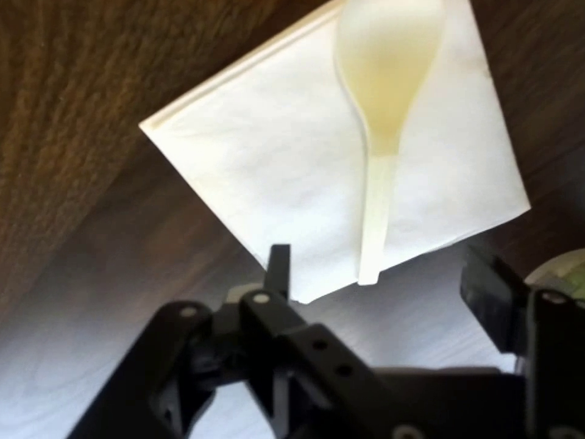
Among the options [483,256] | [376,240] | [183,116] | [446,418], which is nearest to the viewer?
[446,418]

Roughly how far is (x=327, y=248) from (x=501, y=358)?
15.3 cm

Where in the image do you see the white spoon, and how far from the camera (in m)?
[382,103], 0.172 m

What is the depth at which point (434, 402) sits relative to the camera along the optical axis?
0.284 ft

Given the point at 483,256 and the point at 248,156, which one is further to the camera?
the point at 248,156

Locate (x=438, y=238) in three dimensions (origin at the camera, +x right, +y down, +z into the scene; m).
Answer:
(0.071, 0.009, 0.216)

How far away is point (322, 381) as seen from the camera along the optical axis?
0.275 feet

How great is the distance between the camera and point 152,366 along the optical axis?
3.70 inches

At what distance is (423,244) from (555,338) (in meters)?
0.12

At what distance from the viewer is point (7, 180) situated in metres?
0.19

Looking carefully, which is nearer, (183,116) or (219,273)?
(183,116)

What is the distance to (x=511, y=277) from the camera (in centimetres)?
13.6

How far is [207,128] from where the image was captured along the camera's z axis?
0.18 m

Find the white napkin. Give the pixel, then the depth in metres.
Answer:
(279, 171), 0.190 metres

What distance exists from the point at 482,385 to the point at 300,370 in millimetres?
38

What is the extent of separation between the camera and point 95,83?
0.536 ft

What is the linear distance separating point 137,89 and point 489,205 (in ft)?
0.52

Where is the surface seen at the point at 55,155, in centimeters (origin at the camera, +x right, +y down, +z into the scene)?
(-9.6, -2.6, 18.1)

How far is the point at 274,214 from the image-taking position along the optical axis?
204mm
